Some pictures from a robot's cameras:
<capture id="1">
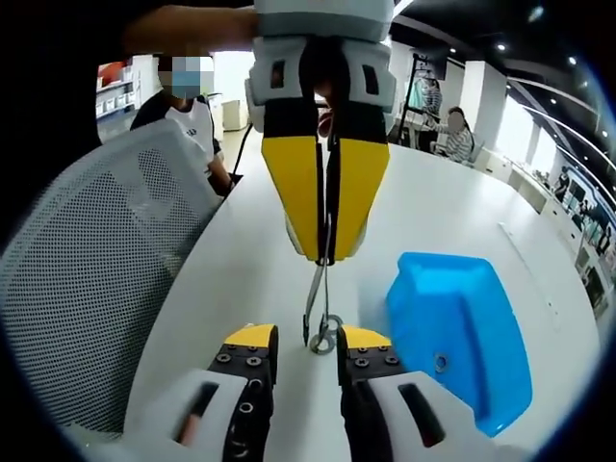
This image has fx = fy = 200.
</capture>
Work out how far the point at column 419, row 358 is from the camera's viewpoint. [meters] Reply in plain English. The distance from the camera to the point at column 419, row 358 is 0.099 m.
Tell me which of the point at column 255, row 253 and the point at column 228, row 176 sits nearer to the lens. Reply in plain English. In this photo, of the point at column 255, row 253 and the point at column 228, row 176, the one closer to the camera is the point at column 255, row 253.
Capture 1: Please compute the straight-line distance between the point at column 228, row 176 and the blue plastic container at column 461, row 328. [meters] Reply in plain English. The distance from the point at column 228, row 176 to the blue plastic container at column 461, row 328 is 0.912 m.
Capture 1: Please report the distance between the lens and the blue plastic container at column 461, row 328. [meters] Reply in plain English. The range from the camera to the blue plastic container at column 461, row 328 is 0.150 m.
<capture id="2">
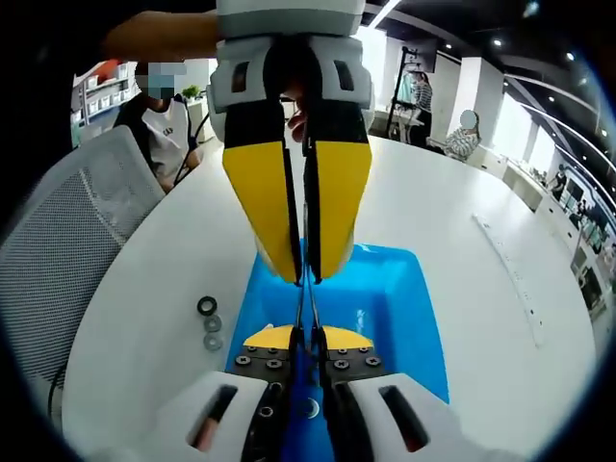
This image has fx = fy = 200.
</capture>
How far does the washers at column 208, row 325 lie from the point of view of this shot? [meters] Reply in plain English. The depth of the washers at column 208, row 325 is 0.141 m.
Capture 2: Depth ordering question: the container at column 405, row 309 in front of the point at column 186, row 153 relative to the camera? yep
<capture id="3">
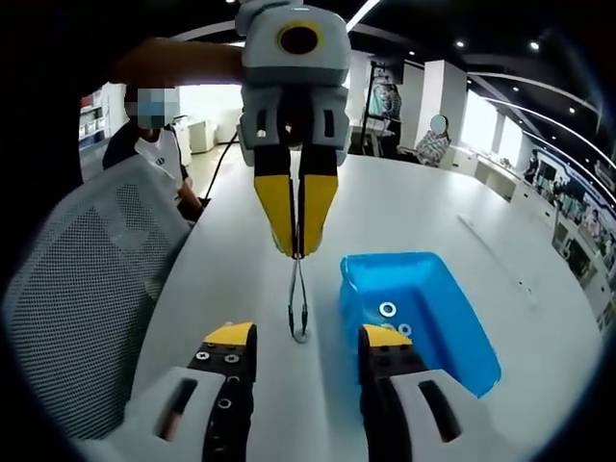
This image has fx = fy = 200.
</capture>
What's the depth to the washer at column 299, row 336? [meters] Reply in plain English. The distance from the camera to the washer at column 299, row 336 is 0.177 m.
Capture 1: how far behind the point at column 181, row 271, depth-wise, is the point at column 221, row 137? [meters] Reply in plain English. Behind the point at column 181, row 271, at a greater camera distance, sits the point at column 221, row 137, by 2.861 m.
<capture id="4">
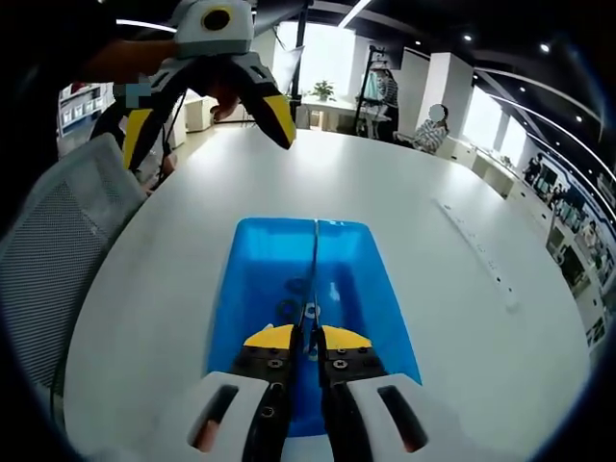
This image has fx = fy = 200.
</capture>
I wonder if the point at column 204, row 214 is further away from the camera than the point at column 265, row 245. yep
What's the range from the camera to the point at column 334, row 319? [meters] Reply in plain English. From the viewpoint of this photo, the point at column 334, row 319 is 0.168 m away.
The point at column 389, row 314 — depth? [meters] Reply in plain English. From where the picture was taken, the point at column 389, row 314 is about 0.132 m away.
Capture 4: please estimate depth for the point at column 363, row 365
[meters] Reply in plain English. The point at column 363, row 365 is at a depth of 0.067 m.
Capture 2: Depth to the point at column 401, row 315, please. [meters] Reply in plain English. The point at column 401, row 315 appears at a camera distance of 0.142 m.
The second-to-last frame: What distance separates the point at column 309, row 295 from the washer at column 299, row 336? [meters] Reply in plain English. The distance from the point at column 309, row 295 to the washer at column 299, row 336 is 0.053 m.
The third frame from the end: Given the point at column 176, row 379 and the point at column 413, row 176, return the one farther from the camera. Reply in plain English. Measured from the camera, the farther of the point at column 176, row 379 and the point at column 413, row 176 is the point at column 413, row 176.
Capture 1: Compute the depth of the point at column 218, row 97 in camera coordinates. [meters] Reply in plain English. The depth at the point at column 218, row 97 is 3.027 m.
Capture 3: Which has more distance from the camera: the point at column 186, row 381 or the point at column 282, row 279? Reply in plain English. Comparing the point at column 186, row 381 and the point at column 282, row 279, the more distant object is the point at column 282, row 279.
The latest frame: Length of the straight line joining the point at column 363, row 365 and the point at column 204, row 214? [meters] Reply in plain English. The point at column 363, row 365 and the point at column 204, row 214 are 0.268 m apart.
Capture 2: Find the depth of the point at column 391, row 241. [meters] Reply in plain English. The depth of the point at column 391, row 241 is 0.238 m.
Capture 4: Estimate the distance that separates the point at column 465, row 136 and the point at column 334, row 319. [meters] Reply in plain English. Going straight from the point at column 465, row 136 to the point at column 334, row 319 covers 5.020 m.
